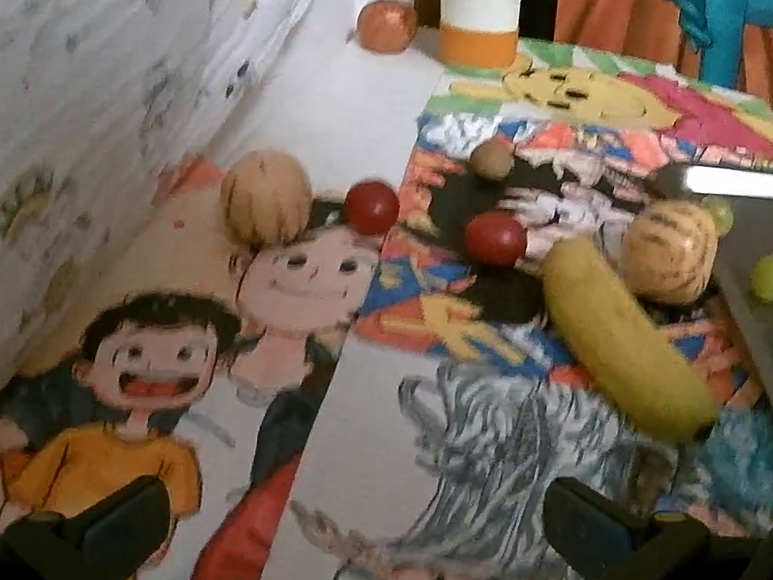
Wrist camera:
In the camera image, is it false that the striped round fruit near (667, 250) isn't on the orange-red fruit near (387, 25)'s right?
yes
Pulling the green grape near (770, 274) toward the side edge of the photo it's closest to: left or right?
right
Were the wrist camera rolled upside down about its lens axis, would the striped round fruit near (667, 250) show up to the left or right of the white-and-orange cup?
left
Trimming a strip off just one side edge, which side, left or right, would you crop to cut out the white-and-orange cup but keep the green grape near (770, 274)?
left
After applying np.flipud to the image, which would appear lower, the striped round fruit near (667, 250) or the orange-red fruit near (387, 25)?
the orange-red fruit
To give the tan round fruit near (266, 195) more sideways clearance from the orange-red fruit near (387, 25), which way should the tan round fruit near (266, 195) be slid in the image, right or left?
left
